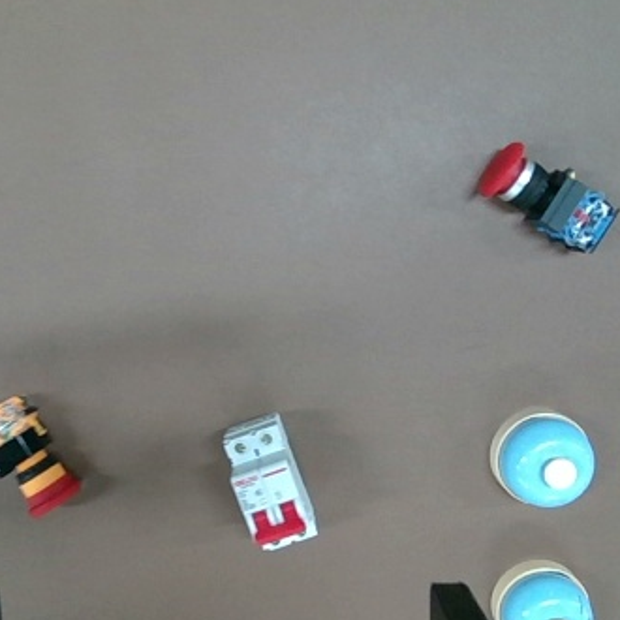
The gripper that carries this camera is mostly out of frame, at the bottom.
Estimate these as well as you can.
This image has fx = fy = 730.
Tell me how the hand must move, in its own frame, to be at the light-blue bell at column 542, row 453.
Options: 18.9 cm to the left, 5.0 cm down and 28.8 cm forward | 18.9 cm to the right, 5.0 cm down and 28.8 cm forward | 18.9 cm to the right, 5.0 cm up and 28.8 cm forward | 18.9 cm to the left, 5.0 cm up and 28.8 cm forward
18.9 cm to the right, 5.0 cm down and 28.8 cm forward
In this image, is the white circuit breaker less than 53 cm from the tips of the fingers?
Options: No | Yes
Yes
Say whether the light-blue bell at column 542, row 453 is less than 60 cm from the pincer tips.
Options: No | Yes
Yes
